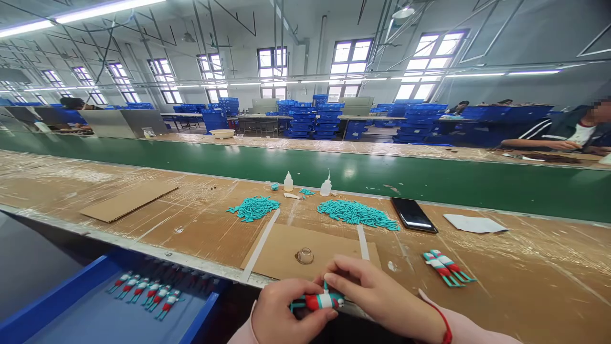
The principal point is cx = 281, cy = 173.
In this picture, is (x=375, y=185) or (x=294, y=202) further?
(x=375, y=185)

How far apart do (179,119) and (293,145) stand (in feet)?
25.515

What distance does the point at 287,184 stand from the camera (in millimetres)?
592

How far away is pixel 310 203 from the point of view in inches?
21.05

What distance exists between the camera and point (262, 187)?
63.1 cm

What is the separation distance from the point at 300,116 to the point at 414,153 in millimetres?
3175

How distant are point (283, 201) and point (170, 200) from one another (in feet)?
1.414

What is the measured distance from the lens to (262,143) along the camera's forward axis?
1390 millimetres

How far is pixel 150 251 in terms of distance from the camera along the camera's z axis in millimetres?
377

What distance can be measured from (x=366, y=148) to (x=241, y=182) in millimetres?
1085

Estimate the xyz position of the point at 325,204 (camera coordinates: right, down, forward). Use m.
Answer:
(0.152, 0.144, 0.521)

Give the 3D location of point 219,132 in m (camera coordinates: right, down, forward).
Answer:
(-0.666, -0.570, 1.602)

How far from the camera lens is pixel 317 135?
379.5cm

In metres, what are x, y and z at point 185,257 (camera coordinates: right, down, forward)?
(-0.231, 0.266, 0.356)

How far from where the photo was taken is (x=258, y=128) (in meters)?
4.801

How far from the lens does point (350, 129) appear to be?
13.547ft

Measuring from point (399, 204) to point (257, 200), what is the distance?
1.664 feet

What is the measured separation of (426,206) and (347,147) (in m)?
0.844

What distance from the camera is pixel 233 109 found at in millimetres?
4726
